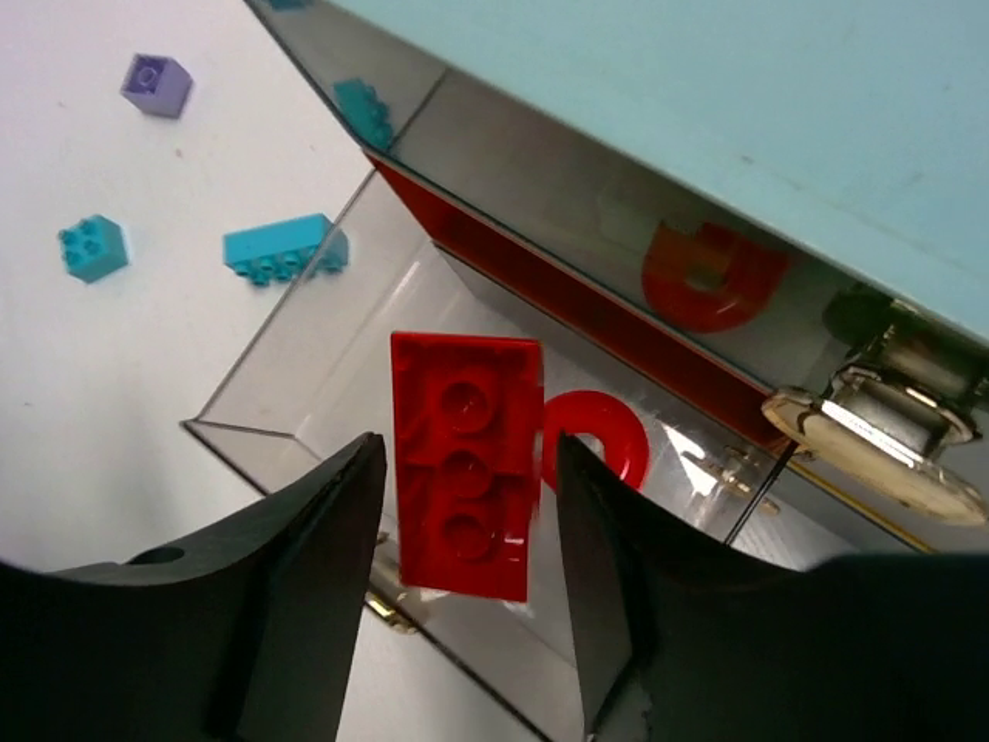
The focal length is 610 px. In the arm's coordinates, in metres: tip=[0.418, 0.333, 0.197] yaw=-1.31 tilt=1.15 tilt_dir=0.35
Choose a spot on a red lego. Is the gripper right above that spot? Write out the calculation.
Red lego: at (469, 393)
Going straight down, the gripper lands at: (469, 447)
Gap right in the picture: about 0.003 m
Gap up in the picture: about 0.011 m
Picture right, in the arm's axes = (cos(yaw), sin(yaw)) = (cos(-1.31), sin(-1.31)) = (0.258, -0.966)
Picture up, in the arm's axes = (-sin(yaw), cos(yaw)) = (0.966, 0.258)
Move = gap right * picture right + gap up * picture up = 0.003 * (0.258, -0.966) + 0.011 * (0.966, 0.258) = (0.011, 0.000) m
Goal = tip + move = (0.418, 0.333) + (0.011, 0.000) = (0.429, 0.333) m
Length of the move = sqrt(0.011^2 + 0.000^2) = 0.011 m
Lined up (within 0.02 m)? 0.011 < 0.02, so yes
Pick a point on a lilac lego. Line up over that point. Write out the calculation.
Lilac lego: at (156, 85)
Going straight down, the gripper lands at: (469, 447)
Gap right in the picture: about -0.258 m
Gap up in the picture: about 0.273 m
Picture right, in the arm's axes = (cos(yaw), sin(yaw)) = (cos(-1.31), sin(-1.31)) = (0.258, -0.966)
Picture up, in the arm's axes = (-sin(yaw), cos(yaw)) = (0.966, 0.258)
Move = gap right * picture right + gap up * picture up = -0.258 * (0.258, -0.966) + 0.273 * (0.966, 0.258) = (0.197, 0.320) m
Goal = tip + move = (0.418, 0.333) + (0.197, 0.320) = (0.615, 0.653) m
Length of the move = sqrt(0.197^2 + 0.320^2) = 0.376 m
Lined up before moving (within 0.02 m)? 0.376 >= 0.02, so no
